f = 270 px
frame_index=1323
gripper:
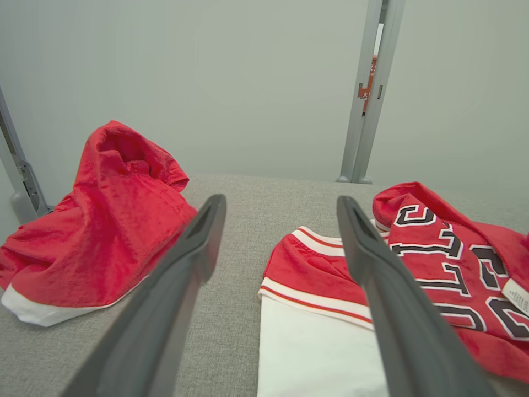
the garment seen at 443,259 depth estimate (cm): 22.3
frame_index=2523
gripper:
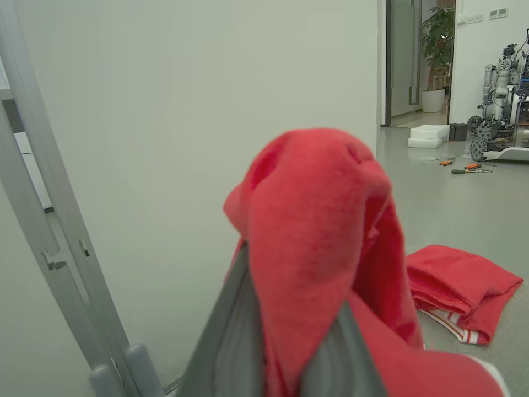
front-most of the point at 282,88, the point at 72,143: point at 72,143
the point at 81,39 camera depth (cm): 42.0
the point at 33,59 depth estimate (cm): 39.2
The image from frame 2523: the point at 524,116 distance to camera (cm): 233.5
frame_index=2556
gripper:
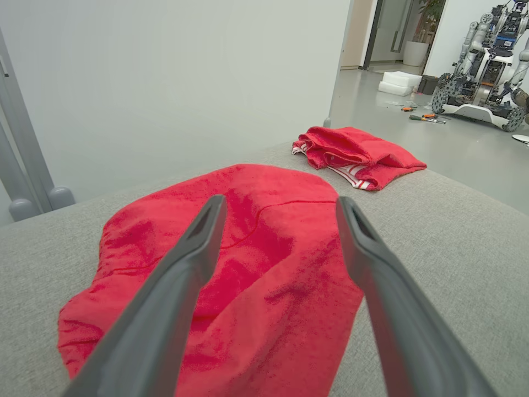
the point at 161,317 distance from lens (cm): 6.4
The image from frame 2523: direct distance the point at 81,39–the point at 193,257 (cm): 46.3
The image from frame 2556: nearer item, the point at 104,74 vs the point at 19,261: point at 19,261
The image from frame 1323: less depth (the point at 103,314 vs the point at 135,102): point at 103,314
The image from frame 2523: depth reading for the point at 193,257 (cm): 63.1
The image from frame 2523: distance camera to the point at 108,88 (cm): 45.8
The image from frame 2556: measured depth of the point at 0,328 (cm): 19.5
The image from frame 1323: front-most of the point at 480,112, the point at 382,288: point at 382,288
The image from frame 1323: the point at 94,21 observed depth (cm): 63.3
